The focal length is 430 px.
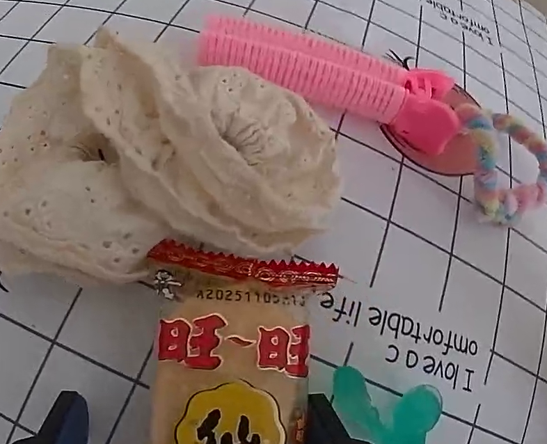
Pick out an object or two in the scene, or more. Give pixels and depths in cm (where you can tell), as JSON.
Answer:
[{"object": "pink hair roller", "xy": [317, 72], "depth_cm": 15.5}, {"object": "cream lace scrunchie", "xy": [150, 170]}, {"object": "pastel braided hair tie", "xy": [512, 170]}]

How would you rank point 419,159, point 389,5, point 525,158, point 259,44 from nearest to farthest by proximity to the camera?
point 259,44, point 419,159, point 525,158, point 389,5

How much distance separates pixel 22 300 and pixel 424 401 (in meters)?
0.13

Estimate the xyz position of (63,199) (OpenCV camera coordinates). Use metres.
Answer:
(-0.054, -0.007, 0.102)

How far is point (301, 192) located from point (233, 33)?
0.242ft

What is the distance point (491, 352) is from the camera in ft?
0.47

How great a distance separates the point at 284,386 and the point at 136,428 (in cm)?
4.8

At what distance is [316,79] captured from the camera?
0.16m

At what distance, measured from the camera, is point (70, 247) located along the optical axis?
0.10m

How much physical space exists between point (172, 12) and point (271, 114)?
10.4 cm

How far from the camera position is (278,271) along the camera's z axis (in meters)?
0.11

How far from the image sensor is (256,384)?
0.314 feet

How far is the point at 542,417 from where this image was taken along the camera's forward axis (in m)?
0.14

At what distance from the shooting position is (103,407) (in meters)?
0.11

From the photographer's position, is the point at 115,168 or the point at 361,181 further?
the point at 361,181

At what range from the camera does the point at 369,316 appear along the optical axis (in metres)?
0.14

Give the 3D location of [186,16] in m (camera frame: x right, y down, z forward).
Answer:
(-0.036, -0.099, 0.184)

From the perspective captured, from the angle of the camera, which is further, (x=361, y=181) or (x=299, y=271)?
(x=361, y=181)
